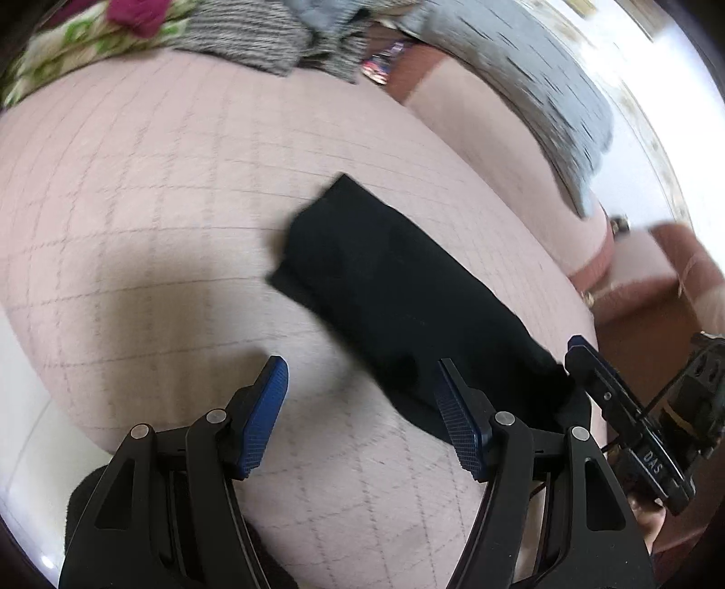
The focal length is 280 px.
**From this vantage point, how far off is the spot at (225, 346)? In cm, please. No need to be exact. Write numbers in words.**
twelve centimetres

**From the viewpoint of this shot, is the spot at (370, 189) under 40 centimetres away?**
yep

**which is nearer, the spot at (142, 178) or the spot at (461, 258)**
the spot at (142, 178)

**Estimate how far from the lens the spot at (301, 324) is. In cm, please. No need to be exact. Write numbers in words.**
fifteen centimetres

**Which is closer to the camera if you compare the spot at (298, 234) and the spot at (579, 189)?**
the spot at (298, 234)

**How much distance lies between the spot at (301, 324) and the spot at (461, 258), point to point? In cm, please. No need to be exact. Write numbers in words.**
twenty centimetres

